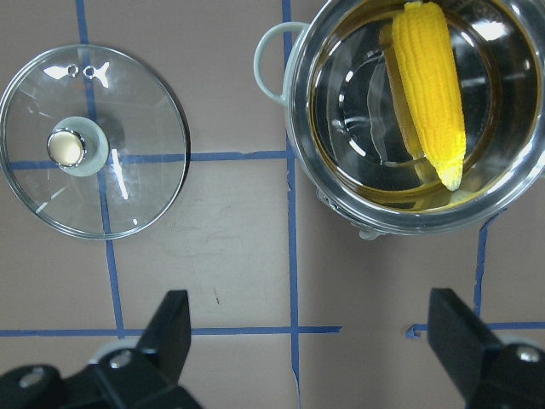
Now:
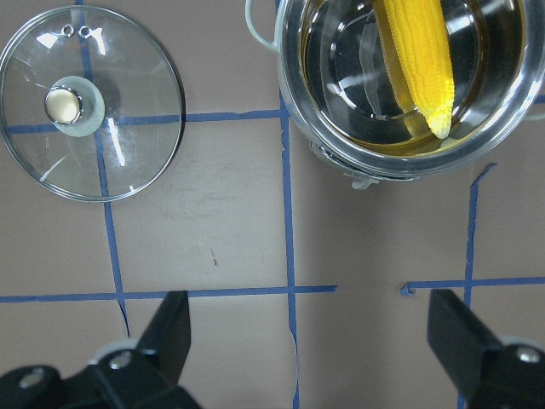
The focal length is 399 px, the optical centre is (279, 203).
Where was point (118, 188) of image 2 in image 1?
[121, 226]
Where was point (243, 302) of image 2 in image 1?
[246, 342]
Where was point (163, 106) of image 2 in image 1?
[168, 145]
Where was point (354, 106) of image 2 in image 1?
[361, 152]
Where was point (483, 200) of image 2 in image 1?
[492, 244]
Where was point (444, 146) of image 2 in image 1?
[455, 201]
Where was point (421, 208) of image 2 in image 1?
[428, 251]
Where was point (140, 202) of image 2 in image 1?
[142, 240]
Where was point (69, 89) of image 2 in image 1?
[72, 132]
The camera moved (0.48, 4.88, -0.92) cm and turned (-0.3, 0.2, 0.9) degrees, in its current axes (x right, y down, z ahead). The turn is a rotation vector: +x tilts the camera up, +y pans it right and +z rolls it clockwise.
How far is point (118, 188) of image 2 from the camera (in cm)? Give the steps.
Same point in image 1: (121, 226)
Lens distortion: small
Without the rotation = (121, 226) rotated by (0.3, -0.2, -0.9) degrees = (120, 226)
Shift in y = 226 - 188 = 38 px
Pixels from centre = 226 - 203 = 23 px
Depth = (focal length * move down - pixels from centre * move ahead) / shift = (399 * 4.88 - 23 * (-0.92)) / 38 = (1947.12 - (-21.16)) / 38 = 1968.28 / 38 = 51.8 cm
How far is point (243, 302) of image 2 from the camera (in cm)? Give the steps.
Same point in image 1: (246, 342)
Lens distortion: small
Without the rotation = (246, 342) rotated by (0.3, -0.2, -0.9) degrees = (247, 340)
Shift in y = 340 - 302 = 38 px
Pixels from centre = 340 - 203 = 137 px
Depth = (focal length * move down - pixels from centre * move ahead) / shift = (399 * 4.88 - 137 * (-0.92)) / 38 = (1947.12 - (-126.04)) / 38 = 2073.16 / 38 = 54.6 cm
